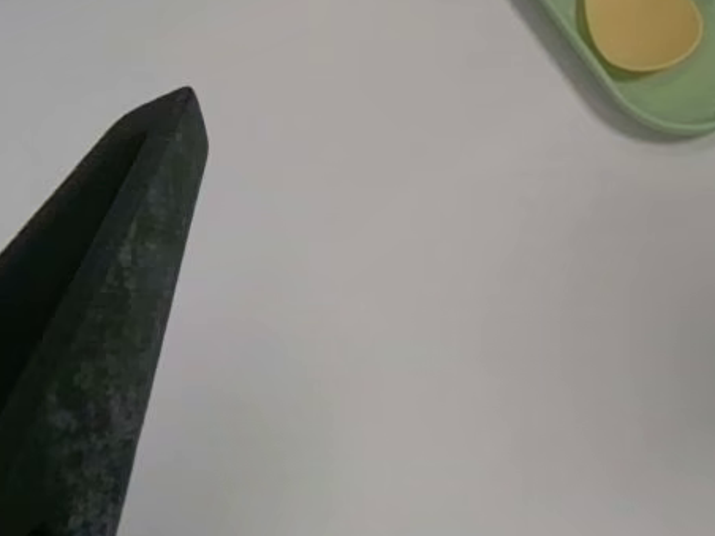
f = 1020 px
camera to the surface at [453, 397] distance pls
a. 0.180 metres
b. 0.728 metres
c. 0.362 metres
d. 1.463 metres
c. 0.362 metres

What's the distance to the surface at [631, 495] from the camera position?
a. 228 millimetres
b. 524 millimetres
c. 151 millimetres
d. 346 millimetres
d. 346 millimetres

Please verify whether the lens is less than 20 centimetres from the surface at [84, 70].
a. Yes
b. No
b. No

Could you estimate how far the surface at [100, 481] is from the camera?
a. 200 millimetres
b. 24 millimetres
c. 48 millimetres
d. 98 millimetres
d. 98 millimetres

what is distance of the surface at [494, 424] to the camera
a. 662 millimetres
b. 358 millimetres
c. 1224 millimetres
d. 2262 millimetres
b. 358 millimetres

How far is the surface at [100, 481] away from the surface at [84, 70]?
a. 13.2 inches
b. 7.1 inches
a. 13.2 inches

